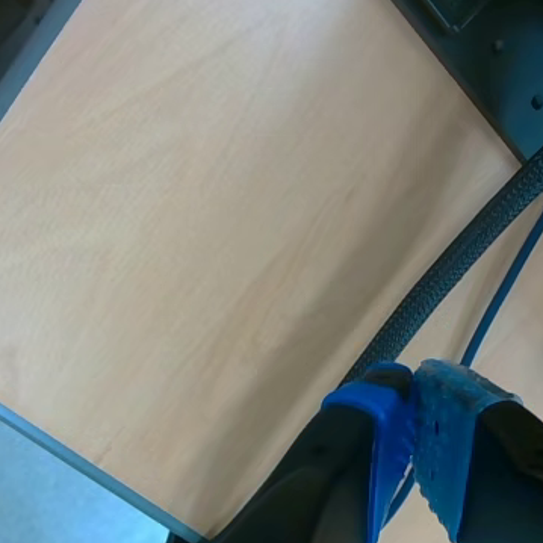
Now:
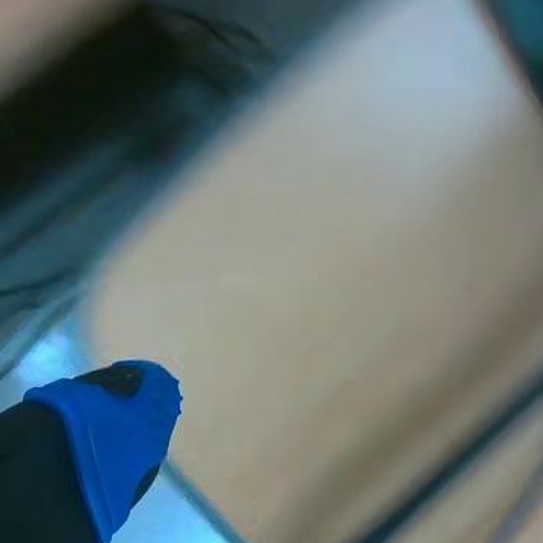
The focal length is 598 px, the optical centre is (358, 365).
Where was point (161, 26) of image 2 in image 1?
out of view
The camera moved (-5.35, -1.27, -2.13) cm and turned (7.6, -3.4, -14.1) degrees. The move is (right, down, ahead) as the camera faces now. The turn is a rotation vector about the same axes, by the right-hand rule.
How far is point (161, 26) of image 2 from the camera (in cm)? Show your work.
Same point in image 1: out of view, so can't triangulate
Depth ~ 27.2 cm
